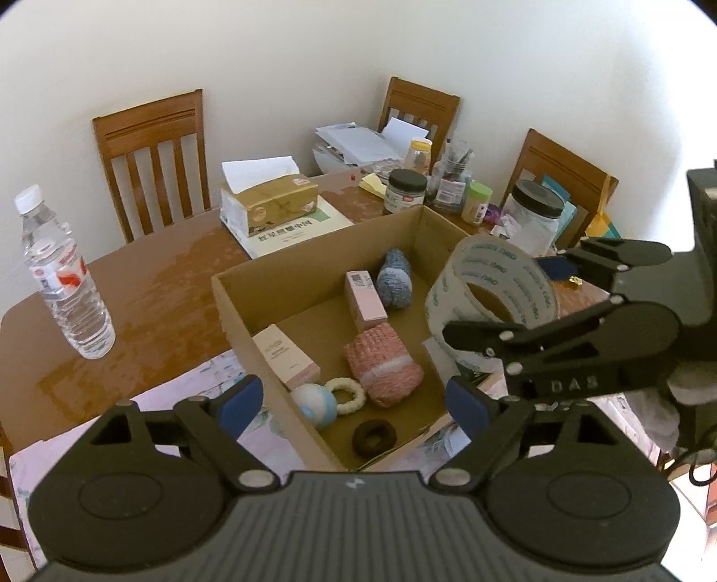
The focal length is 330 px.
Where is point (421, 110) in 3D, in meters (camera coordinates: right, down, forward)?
(0.295, -0.844, 1.288)

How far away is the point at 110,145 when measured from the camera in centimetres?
76.4

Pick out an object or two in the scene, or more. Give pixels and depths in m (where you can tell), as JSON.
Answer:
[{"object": "open cardboard box", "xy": [251, 313], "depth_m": 0.355}, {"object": "tissue box", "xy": [268, 207], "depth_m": 0.473}, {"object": "dark ring", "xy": [374, 437]}, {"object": "blue round toy", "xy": [316, 401], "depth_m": 0.283}, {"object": "white ring", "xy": [346, 394]}, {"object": "water bottle", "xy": [62, 286]}]

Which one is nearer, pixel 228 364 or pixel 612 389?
pixel 612 389

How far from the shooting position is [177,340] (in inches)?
14.42

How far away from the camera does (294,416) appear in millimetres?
220

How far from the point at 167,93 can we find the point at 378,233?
3.213 ft

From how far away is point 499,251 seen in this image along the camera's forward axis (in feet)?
0.735

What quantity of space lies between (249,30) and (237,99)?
0.906ft

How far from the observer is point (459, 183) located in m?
0.595

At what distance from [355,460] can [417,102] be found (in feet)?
4.778

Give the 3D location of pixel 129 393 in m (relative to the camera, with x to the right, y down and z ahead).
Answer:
(-0.254, 0.104, 0.303)

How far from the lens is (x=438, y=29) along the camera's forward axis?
3.406 feet

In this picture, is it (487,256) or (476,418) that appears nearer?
(476,418)

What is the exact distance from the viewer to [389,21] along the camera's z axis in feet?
3.666

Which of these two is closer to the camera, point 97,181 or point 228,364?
point 228,364

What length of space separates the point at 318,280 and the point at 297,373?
0.120 m

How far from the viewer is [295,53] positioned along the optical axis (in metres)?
1.014
